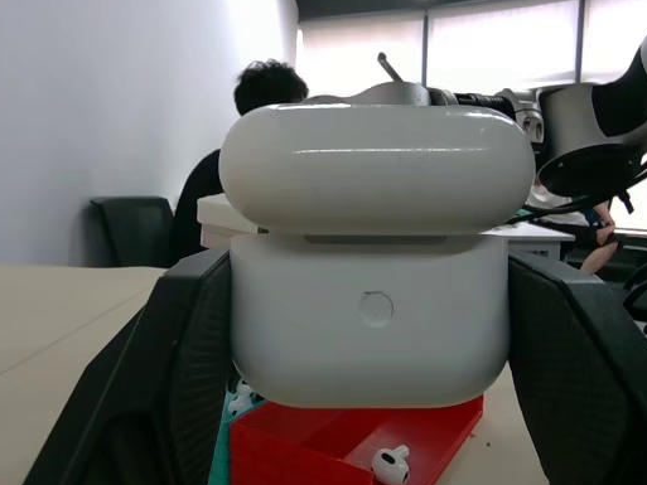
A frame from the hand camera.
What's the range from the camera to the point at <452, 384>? The depth is 8.4 centimetres.
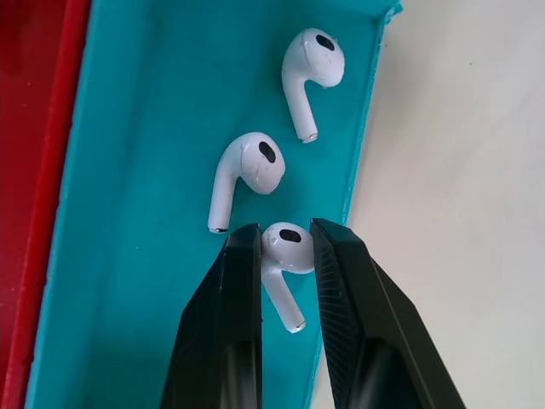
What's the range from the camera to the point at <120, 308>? The depth is 11.4 centimetres.
